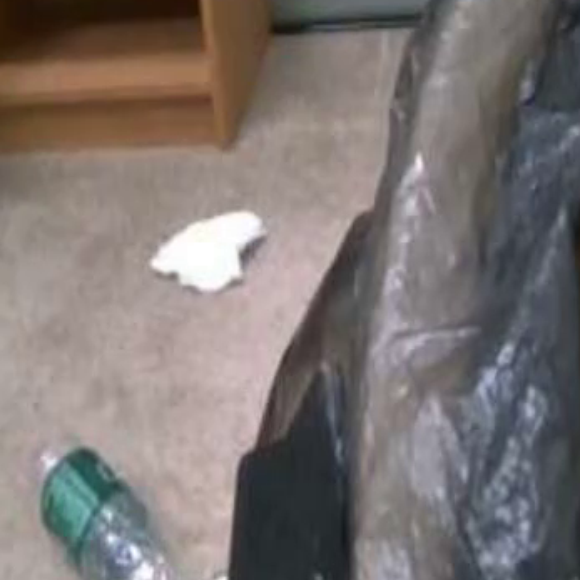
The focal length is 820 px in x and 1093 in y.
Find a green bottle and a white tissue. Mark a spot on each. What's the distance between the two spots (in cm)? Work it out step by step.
Green bottle: pixel (86, 513), depth ≈ 58.7 cm
White tissue: pixel (211, 251), depth ≈ 88.0 cm
Gap in the image plane ≈ 19.1 cm
Depth gap = 88.0 - 58.7 = 29.3 cm
Distance = sqrt(gap in the image plane^2 + depth gap^2) = sqrt(19.1^2 + 29.3^2) = 35.0 cm
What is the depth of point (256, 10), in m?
1.19
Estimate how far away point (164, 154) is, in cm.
106.3
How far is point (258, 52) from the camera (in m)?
1.21
